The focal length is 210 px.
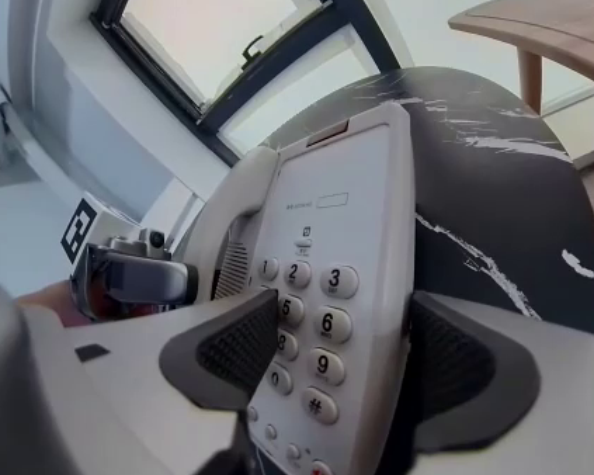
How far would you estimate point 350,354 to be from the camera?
0.269ft

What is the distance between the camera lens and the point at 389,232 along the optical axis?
3.23 inches

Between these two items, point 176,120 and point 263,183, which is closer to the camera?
point 263,183

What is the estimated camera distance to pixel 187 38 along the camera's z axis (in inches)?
26.47

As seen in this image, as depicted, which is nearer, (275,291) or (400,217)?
(400,217)

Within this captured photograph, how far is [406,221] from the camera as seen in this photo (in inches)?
3.25

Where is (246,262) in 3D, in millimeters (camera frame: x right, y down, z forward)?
(-31, 15, 134)

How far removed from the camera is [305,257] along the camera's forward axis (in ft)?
0.352

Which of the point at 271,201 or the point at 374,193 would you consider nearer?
the point at 374,193

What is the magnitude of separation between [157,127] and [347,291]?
1.138m

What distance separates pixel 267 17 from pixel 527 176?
0.960 meters

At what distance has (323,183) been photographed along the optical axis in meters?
0.108

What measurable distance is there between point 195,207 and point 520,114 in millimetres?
960

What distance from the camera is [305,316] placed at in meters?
0.102

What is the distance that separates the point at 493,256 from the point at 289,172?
0.414ft

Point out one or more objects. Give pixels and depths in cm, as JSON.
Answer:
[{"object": "phone", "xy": [329, 304], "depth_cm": 9.4}]

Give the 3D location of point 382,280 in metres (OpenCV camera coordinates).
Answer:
(0.032, 0.018, 0.079)

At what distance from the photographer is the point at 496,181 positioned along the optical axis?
9.3cm
